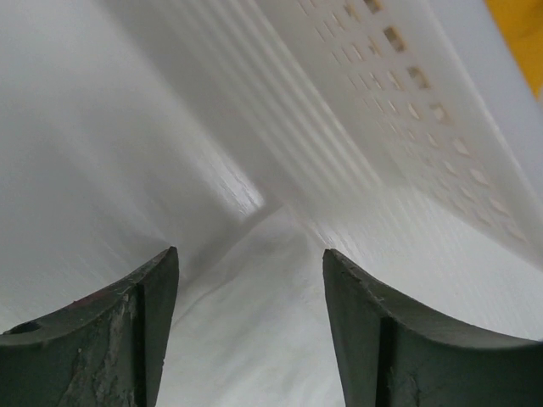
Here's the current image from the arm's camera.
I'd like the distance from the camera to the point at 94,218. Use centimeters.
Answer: 13.9 cm
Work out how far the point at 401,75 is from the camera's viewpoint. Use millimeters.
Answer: 96 mm
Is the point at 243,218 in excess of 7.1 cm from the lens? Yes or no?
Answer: yes
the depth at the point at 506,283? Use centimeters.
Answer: 20.4 cm
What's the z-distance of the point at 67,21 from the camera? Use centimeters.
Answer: 12.9 cm
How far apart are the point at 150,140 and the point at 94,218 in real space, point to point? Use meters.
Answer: 0.037 m
